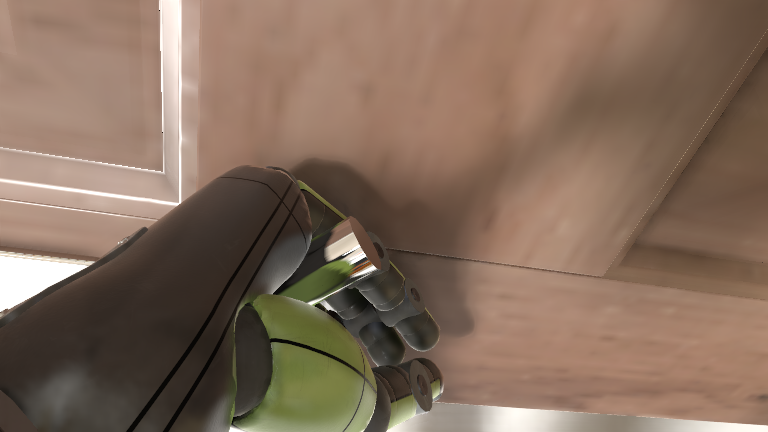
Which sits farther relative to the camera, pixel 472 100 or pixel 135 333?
pixel 472 100

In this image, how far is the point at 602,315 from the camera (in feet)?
0.79

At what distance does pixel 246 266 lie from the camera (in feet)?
0.34

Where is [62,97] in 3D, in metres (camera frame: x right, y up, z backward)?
(-0.107, 0.040, -0.164)

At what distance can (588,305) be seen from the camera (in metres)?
0.24

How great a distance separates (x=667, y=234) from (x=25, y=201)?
268 mm

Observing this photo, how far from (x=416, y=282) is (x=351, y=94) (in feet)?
0.30

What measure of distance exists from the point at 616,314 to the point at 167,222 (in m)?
0.21

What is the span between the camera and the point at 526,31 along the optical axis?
0.16 m

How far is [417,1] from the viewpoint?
148 mm

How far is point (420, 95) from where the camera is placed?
166 mm

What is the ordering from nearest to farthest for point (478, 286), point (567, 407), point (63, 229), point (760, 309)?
point (63, 229)
point (478, 286)
point (760, 309)
point (567, 407)

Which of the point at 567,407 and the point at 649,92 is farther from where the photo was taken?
the point at 567,407

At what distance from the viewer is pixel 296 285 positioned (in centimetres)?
12.9

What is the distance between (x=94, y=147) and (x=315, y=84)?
0.09 meters

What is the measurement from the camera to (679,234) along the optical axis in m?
0.23

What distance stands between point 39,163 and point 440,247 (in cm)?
15.6

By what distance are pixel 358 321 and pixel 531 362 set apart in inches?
4.51

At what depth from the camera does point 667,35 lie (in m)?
0.16

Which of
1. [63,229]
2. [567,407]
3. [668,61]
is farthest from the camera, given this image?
[567,407]

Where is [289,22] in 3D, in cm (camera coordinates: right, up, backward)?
(-2.9, 5.9, -14.9)

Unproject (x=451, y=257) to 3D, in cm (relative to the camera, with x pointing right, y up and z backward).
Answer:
(2.9, -1.8, -21.1)
